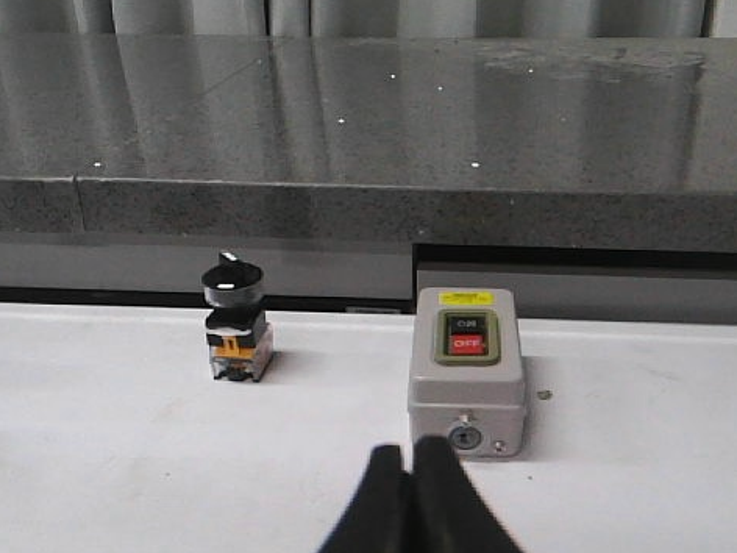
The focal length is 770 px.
(1) Give the 3D distance separating the spot at pixel (153, 364) and the spot at pixel (736, 236).
A) 37.3 cm B) 24.6 cm
Solution: A
(2) what is distance of the spot at pixel (736, 236) to the camera
A) 47.4 cm B) 23.6 cm
Solution: A
(3) From where this photo was taken, how far away is the spot at pixel (153, 364)?
A) 106.9 cm B) 33.2 cm C) 49.0 cm D) 72.4 cm
Solution: C
(4) Depth of the spot at pixel (473, 3) from the viewer?
A) 217.8 cm B) 460.0 cm C) 103.1 cm
Solution: C
(5) Nearer to camera: the spot at pixel (383, 299), or the spot at pixel (219, 402)?
A) the spot at pixel (219, 402) B) the spot at pixel (383, 299)
Solution: A
(6) closest to cam between the spot at pixel (608, 0) and the spot at pixel (355, 306)?
A) the spot at pixel (608, 0) B) the spot at pixel (355, 306)
Solution: B
